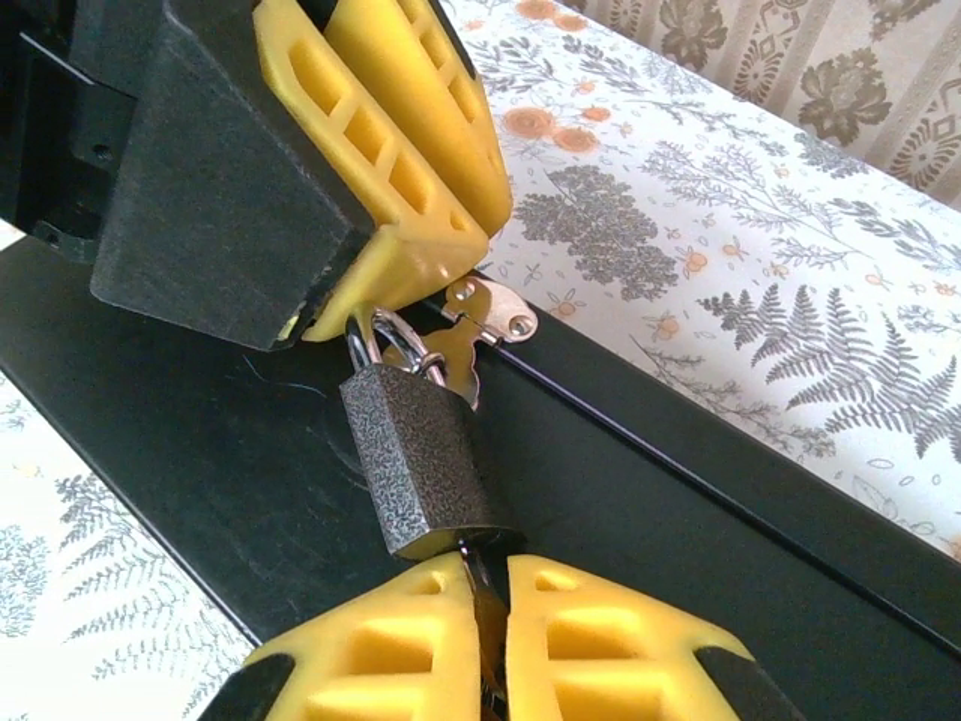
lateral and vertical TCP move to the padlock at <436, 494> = left 1 cm, then up 2 cm
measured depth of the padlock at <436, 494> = 9 cm
